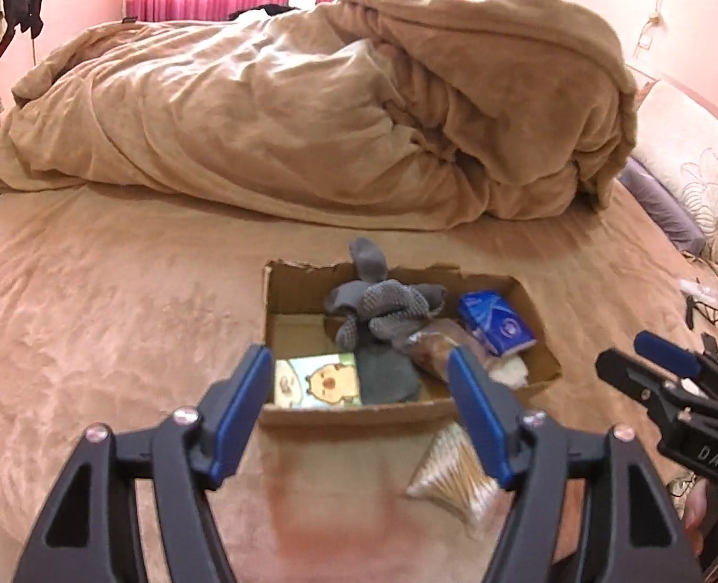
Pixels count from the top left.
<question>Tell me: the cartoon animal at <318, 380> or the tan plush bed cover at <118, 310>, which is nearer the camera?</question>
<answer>the cartoon animal</answer>
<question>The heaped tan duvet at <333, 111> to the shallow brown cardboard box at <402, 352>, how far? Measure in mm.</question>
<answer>about 267 mm</answer>
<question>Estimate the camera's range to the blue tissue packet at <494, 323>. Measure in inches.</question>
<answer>about 11.0 in</answer>
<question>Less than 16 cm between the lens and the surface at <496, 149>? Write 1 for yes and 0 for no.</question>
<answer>0</answer>
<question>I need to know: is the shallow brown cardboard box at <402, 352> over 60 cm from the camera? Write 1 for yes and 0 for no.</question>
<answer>0</answer>
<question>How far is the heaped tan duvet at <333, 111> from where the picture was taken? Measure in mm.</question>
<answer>about 329 mm</answer>
